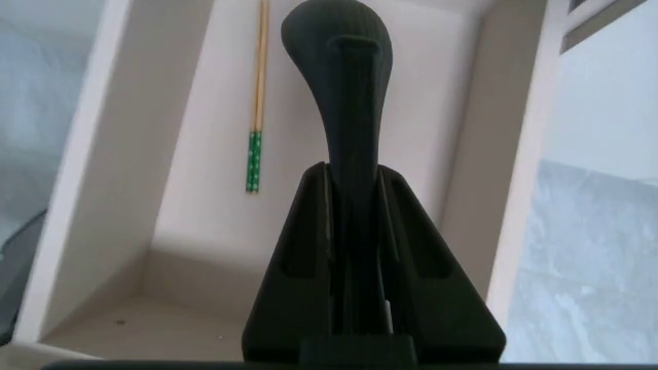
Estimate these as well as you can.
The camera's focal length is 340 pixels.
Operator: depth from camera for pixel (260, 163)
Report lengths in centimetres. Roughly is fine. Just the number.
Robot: 42
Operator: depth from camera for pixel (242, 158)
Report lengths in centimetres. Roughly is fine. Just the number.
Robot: 42
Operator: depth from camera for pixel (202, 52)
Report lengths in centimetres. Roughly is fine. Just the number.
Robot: 42
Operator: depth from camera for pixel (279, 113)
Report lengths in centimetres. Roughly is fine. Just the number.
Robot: 42
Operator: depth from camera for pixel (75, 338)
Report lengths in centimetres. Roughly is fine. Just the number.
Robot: 28
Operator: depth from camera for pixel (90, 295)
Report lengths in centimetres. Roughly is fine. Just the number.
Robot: 31
